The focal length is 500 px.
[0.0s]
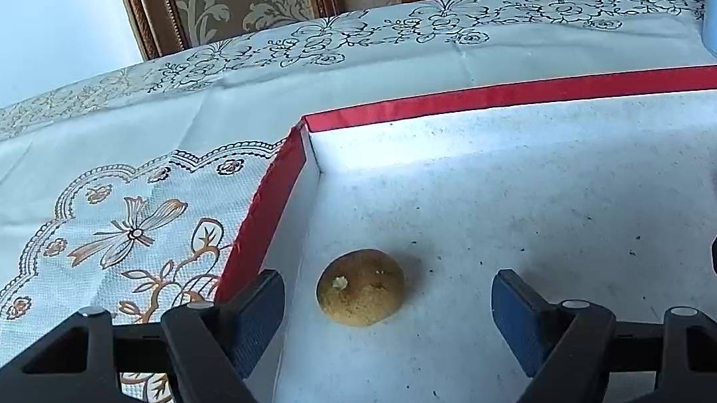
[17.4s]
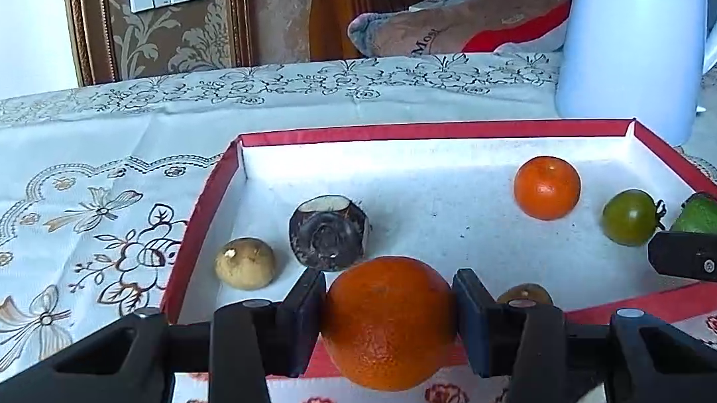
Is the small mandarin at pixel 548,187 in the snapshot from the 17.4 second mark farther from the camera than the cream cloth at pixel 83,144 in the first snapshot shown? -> No
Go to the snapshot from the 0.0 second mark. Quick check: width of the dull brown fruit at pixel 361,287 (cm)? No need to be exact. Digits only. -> 3
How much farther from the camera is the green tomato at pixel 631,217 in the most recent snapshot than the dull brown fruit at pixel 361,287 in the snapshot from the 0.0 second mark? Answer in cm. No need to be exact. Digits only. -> 10
